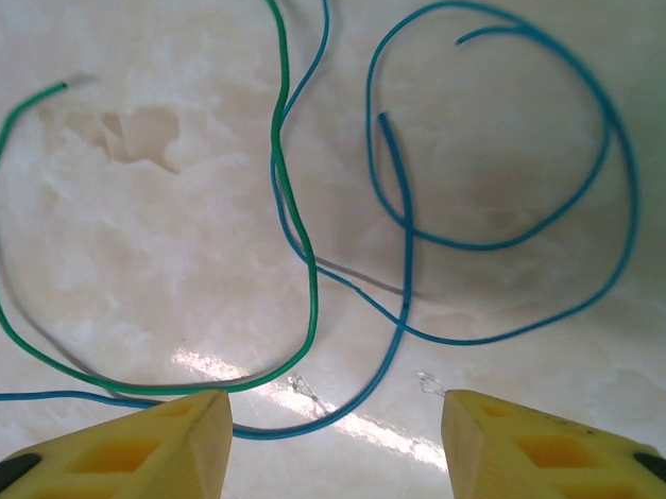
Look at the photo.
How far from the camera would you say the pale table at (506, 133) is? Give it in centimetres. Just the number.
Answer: 14.7
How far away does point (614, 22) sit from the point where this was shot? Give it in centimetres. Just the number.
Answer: 13.7
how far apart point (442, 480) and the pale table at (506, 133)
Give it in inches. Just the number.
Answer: 5.2
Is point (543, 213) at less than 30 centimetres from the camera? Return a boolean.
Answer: True
